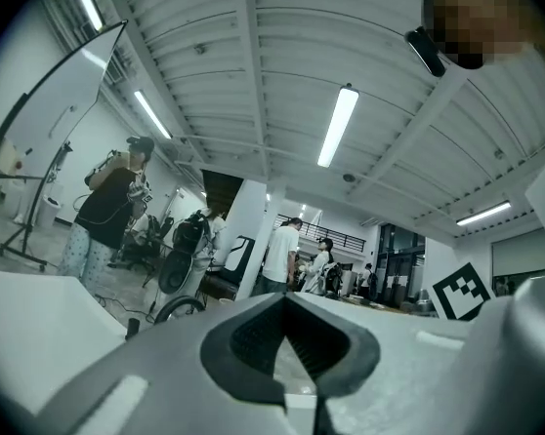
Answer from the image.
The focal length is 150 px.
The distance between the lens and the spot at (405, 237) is 463 cm.
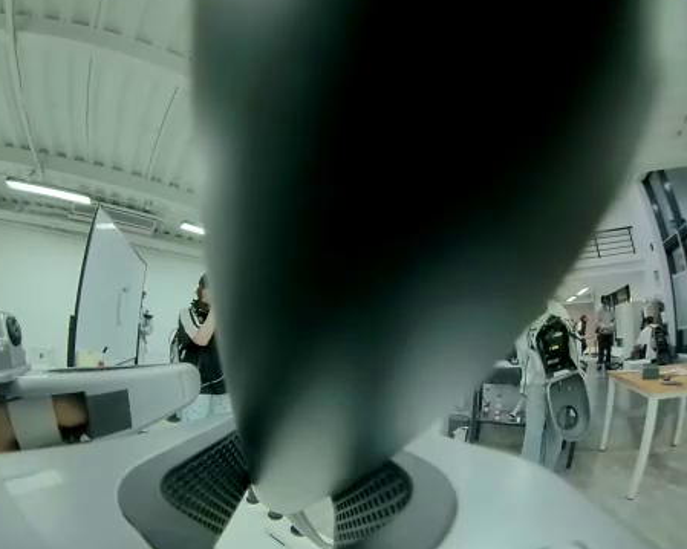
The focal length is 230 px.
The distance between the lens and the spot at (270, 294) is 5 cm.
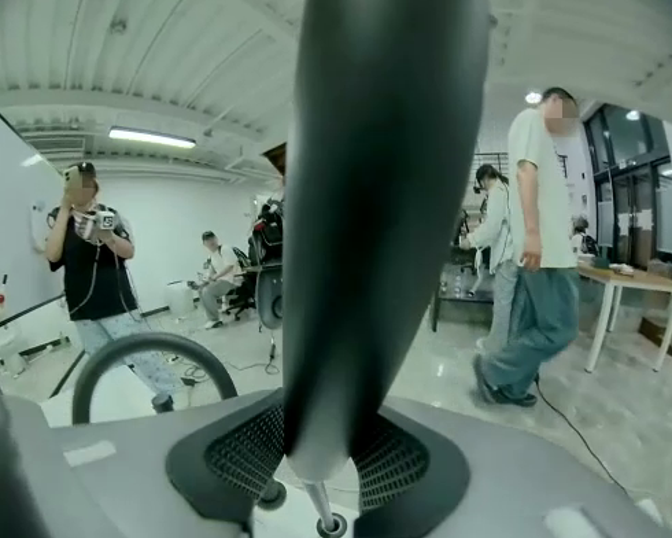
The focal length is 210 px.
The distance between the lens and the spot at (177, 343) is 19 cm.
